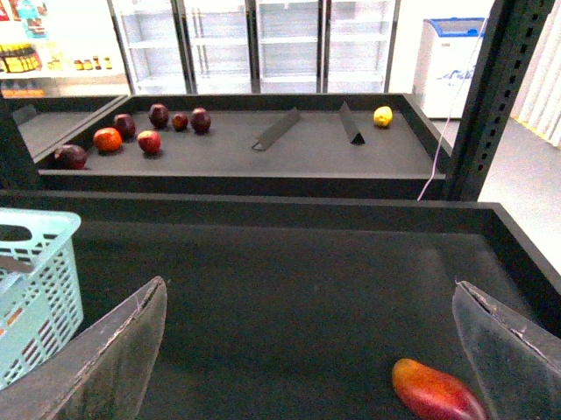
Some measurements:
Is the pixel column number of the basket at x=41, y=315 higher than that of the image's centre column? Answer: No
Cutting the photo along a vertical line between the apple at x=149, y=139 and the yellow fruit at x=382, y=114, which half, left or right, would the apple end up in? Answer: Left
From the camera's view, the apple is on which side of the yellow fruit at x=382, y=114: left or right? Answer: Left
